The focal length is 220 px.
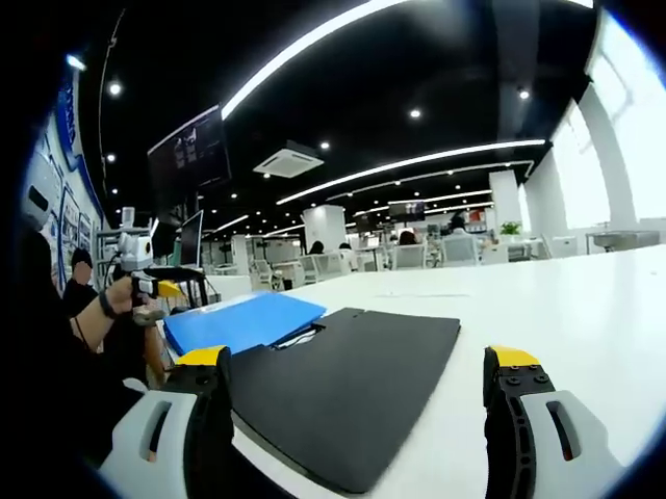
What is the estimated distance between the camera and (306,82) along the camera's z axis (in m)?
1.96

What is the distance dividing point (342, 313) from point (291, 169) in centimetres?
396.7

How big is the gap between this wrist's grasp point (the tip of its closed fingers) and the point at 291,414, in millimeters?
117

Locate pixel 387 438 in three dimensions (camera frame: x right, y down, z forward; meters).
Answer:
(0.025, 0.144, 0.125)

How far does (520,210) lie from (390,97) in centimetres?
483.3

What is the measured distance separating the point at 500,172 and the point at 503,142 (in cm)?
213.9

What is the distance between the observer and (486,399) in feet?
0.25

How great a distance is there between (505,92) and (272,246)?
599.0 centimetres

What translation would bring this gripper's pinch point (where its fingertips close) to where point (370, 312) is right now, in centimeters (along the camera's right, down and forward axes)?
(2.0, 6.1, 29.1)

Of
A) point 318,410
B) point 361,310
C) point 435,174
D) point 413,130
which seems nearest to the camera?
point 318,410

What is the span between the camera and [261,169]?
139.10 inches

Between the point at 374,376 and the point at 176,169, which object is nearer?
the point at 374,376

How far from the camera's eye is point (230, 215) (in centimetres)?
533.6

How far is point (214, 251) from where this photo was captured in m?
5.44

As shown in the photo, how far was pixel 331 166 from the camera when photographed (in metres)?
4.43

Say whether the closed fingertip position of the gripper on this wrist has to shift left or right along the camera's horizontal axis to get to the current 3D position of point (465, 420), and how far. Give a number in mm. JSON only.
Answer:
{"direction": "right", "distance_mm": 84}

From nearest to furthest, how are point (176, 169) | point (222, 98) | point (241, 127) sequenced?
point (176, 169) → point (222, 98) → point (241, 127)

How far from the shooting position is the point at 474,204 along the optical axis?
550.1 cm

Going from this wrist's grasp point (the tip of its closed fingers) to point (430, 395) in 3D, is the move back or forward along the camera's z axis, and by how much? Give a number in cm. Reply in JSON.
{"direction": "forward", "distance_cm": 4.4}

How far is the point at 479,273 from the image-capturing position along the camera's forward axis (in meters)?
0.80

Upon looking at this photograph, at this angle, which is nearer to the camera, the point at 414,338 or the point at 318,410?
the point at 318,410

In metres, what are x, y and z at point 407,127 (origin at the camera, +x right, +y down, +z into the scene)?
(0.874, -2.104, 3.197)

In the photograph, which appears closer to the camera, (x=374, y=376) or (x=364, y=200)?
(x=374, y=376)

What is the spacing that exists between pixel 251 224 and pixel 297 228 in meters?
1.31

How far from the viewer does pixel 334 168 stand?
14.965 feet

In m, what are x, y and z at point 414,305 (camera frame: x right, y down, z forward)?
(0.149, 0.131, 0.528)

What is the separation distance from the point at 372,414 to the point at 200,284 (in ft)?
3.39
